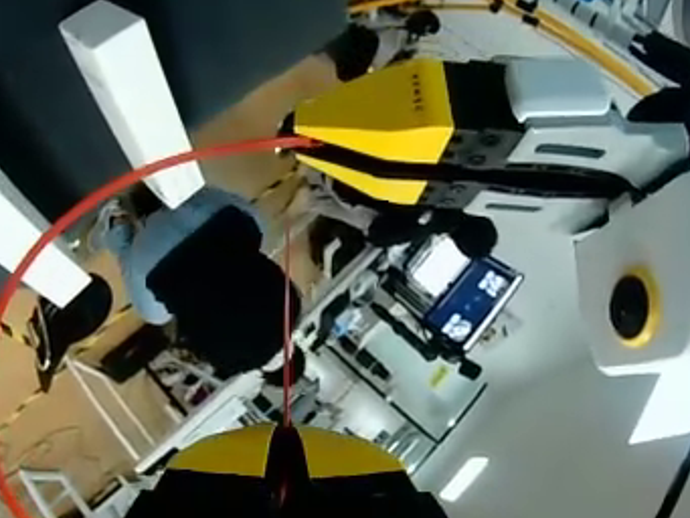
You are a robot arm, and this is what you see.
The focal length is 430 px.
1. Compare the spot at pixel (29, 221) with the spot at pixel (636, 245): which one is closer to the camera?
The spot at pixel (636, 245).
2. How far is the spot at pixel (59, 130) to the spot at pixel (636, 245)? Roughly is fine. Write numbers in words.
Fifty-eight centimetres.
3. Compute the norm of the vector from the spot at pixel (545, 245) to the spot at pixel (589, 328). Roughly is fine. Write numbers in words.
Three hundred forty-four centimetres.
